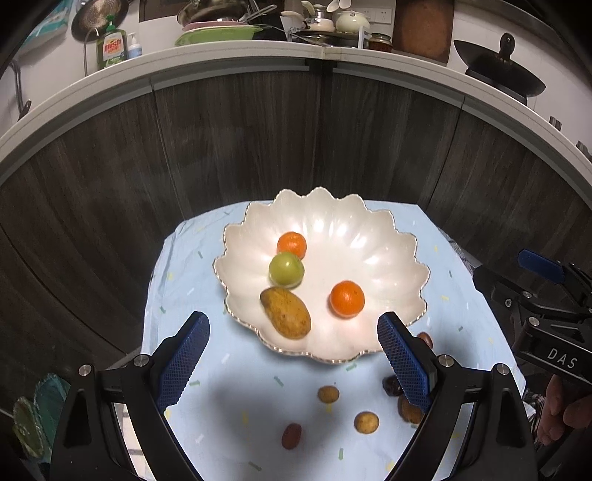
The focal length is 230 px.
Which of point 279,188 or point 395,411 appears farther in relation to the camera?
point 279,188

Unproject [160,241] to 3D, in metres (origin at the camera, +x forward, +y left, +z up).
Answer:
(0.468, 0.313, 0.023)

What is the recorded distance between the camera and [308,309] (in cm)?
29.5

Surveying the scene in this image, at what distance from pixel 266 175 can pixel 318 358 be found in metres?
0.517

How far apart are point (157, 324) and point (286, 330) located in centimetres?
18.2

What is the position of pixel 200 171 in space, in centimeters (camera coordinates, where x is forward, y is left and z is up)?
(44.9, 20.4, 17.5)

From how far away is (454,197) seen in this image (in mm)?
412

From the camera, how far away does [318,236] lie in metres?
0.382

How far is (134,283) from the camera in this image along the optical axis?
0.465 metres

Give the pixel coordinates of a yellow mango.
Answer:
(286, 313)

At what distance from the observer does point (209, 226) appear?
0.402 metres

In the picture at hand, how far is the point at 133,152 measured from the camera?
313mm

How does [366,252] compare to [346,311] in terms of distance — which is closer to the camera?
[346,311]

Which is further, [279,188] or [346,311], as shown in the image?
[279,188]

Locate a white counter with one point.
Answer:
[222, 56]

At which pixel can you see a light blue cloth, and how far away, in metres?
(185,266), 0.337 metres

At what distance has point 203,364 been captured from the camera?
23.9cm

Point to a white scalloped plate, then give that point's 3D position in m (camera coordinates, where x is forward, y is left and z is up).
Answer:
(389, 237), at (0.341, -0.154, 0.022)

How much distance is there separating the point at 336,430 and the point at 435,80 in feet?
1.960

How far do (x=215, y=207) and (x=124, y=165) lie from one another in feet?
0.845

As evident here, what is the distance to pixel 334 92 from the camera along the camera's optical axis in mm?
498

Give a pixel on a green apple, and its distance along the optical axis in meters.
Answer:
(286, 269), 0.291 meters
